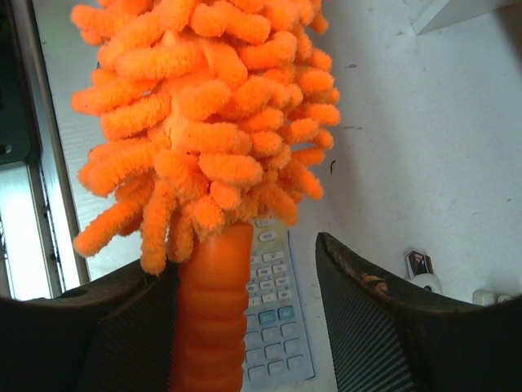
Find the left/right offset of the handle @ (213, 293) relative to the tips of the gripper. Left: 1.3 cm.
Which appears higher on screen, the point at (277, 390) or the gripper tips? The gripper tips.
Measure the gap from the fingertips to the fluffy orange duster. Approximately 7.9 cm.
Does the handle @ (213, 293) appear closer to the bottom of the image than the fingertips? Yes.
